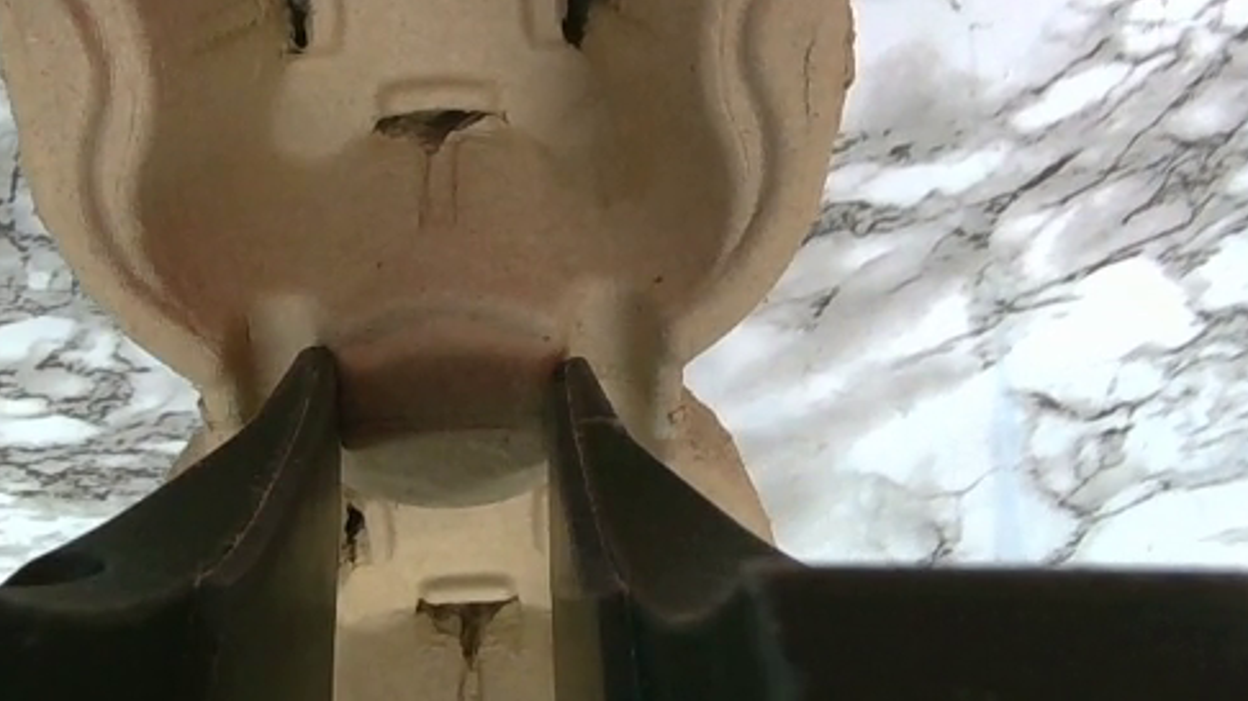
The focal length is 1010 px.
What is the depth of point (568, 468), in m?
0.099
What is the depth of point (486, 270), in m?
0.147
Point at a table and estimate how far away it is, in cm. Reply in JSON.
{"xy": [1069, 157], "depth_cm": 20.7}
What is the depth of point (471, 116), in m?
0.170
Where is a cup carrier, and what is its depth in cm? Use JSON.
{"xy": [417, 3], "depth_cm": 16.2}
